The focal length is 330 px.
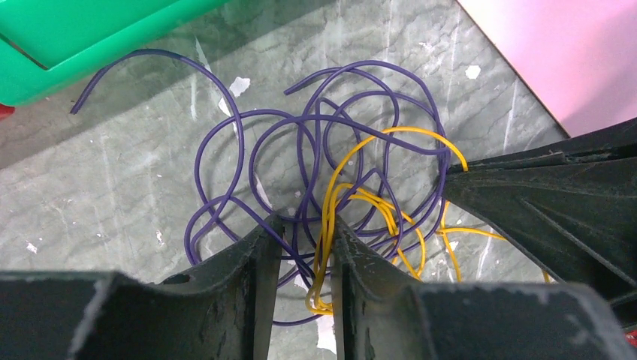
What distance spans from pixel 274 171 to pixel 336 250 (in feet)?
0.18

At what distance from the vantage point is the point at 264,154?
5.62 inches

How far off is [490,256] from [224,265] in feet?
0.56

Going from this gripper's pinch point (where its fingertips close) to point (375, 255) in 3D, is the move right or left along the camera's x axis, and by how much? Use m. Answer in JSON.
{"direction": "right", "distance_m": 0.023}

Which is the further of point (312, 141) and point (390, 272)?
point (312, 141)

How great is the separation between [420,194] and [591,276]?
0.08 metres

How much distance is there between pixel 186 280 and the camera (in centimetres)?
7.3

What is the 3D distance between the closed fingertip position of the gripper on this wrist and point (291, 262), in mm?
26

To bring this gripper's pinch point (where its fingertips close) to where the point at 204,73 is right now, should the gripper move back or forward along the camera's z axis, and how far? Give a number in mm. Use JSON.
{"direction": "back", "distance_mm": 21}

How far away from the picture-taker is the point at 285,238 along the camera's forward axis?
0.508ft

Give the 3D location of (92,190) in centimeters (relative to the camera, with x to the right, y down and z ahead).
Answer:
(-9.0, 0.4, 12.9)

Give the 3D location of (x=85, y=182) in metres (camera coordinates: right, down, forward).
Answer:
(-0.092, 0.000, 0.127)

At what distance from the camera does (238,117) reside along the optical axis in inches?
5.34

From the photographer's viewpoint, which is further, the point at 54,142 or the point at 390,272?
the point at 54,142

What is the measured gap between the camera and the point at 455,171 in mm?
162

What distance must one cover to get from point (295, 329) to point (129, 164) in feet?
0.38

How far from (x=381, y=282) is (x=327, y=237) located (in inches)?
2.62

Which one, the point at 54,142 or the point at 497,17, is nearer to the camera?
the point at 54,142

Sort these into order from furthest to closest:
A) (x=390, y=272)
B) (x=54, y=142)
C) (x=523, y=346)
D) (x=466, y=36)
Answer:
(x=466, y=36), (x=54, y=142), (x=390, y=272), (x=523, y=346)

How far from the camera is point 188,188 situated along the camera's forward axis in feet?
0.45

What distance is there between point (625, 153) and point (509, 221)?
0.161ft

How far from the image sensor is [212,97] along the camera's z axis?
0.13 m

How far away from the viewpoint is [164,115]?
12.8cm

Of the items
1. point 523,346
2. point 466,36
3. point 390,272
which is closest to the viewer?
point 523,346

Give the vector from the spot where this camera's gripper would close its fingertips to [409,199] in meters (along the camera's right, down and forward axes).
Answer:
(0.054, -0.008, 0.019)

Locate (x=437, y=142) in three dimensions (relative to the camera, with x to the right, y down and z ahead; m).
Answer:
(0.060, -0.020, 0.163)

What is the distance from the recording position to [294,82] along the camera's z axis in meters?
0.14
